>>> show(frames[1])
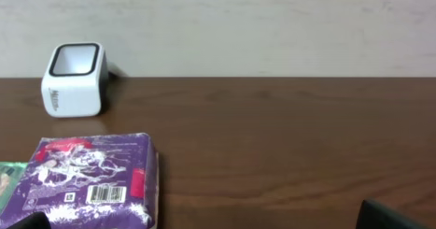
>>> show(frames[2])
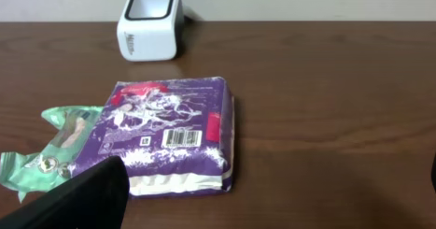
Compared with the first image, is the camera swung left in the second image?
yes
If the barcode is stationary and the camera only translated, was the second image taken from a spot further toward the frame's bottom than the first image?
yes
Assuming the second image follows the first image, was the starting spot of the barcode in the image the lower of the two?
yes
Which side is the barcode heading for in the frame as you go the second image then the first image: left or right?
left
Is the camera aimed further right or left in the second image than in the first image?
left
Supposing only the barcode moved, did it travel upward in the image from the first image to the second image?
yes
